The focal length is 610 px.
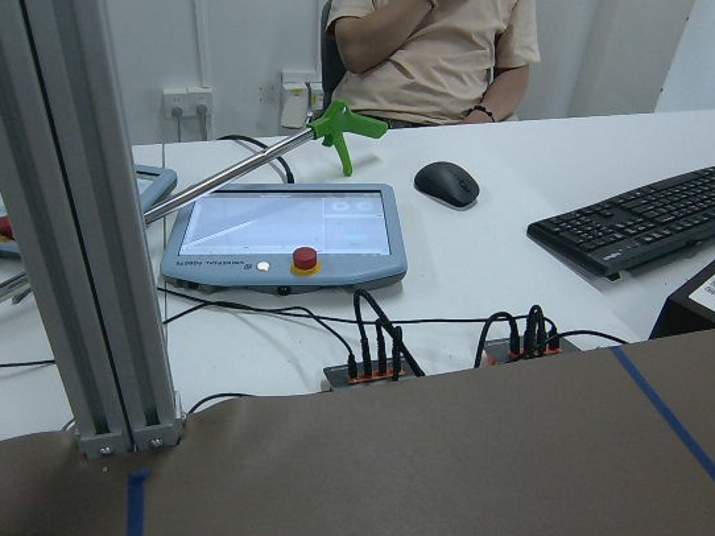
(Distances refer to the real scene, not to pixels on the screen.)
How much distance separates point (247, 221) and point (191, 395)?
0.929ft

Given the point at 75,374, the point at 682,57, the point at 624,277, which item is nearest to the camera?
the point at 75,374

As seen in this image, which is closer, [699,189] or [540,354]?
[540,354]

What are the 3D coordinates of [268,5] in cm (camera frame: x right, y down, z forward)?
(-32.0, -94.1, 219.1)

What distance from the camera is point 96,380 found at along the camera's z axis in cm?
38.5

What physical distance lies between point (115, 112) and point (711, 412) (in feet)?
1.58

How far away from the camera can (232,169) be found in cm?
84.6

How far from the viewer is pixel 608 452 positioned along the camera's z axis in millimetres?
450

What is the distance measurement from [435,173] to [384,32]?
0.63 meters

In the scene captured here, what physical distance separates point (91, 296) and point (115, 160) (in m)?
0.09

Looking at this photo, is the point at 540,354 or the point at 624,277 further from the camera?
the point at 624,277

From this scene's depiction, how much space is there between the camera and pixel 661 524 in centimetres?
40.4

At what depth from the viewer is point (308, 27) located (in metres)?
2.27

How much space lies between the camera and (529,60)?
1.63m

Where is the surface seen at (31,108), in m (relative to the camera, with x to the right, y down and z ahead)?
(-0.154, -0.075, 0.287)

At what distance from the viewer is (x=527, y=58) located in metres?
1.62

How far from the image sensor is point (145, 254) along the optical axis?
347 mm

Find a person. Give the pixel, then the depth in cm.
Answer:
[432, 36], 146.9 cm
